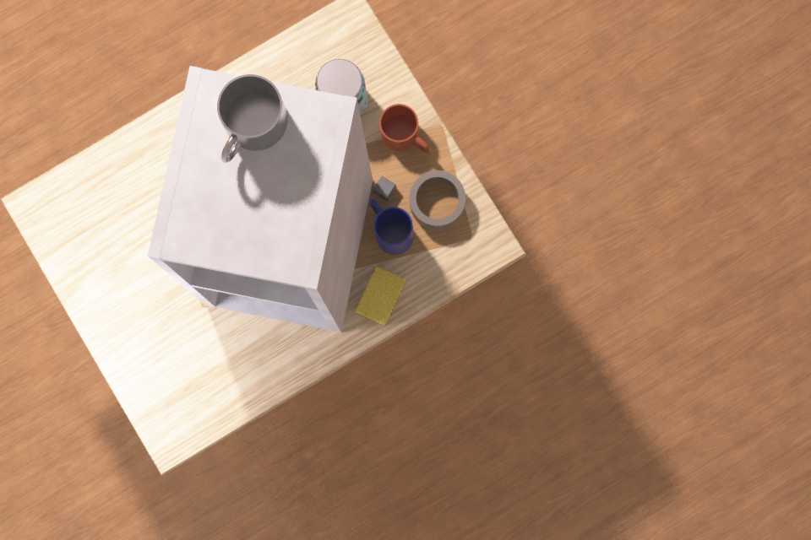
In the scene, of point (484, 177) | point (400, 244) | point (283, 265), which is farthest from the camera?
point (484, 177)

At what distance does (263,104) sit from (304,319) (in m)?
0.637

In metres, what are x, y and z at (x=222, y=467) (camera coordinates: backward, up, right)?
(-3.497, -0.428, -0.395)

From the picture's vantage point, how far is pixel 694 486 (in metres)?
3.473

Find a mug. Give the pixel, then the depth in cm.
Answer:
(251, 115), 232.2 cm

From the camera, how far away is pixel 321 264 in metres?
2.293

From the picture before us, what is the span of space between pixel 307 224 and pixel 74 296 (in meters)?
0.761

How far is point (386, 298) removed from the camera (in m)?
2.868

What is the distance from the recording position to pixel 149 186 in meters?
2.928

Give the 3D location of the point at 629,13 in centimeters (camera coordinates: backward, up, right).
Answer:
(-362.3, 57.6, 50.2)

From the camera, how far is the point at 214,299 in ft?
9.359

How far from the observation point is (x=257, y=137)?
223.7 cm

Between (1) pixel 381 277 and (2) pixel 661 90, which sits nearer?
(1) pixel 381 277

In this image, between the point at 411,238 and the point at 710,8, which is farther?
the point at 710,8

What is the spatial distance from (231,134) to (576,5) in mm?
1560

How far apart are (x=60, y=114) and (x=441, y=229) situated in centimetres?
113.4

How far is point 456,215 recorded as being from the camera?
112.63 inches

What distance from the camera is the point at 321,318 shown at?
287.0 cm
